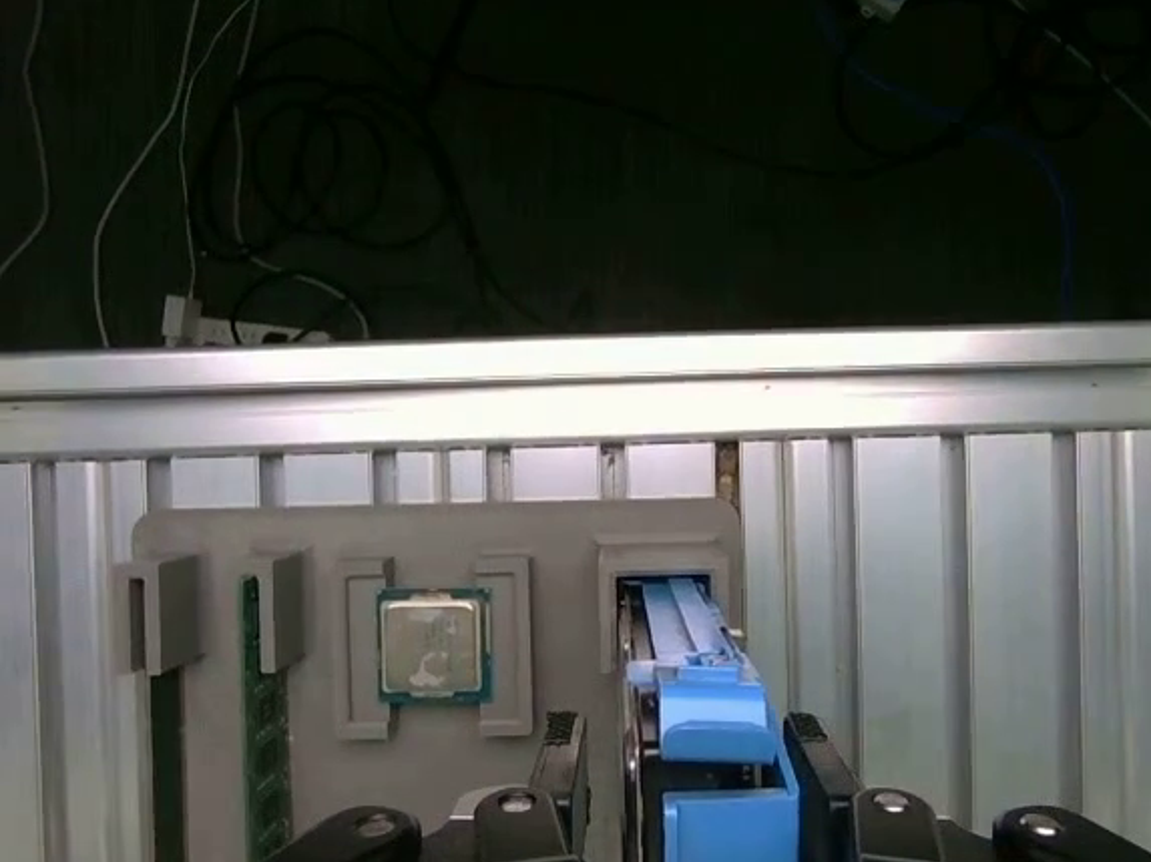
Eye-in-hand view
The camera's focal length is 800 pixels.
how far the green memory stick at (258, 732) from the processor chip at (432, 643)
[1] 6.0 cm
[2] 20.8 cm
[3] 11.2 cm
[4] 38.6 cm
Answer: [1]
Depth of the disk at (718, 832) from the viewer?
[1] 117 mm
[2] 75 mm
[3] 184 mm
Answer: [1]
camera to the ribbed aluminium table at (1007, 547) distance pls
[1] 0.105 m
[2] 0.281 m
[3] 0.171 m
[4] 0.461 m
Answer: [2]
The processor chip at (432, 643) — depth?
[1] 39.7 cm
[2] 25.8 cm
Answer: [2]
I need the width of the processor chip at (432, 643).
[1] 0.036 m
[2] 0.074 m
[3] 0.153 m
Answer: [1]
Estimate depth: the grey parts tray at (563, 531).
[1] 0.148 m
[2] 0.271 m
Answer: [2]
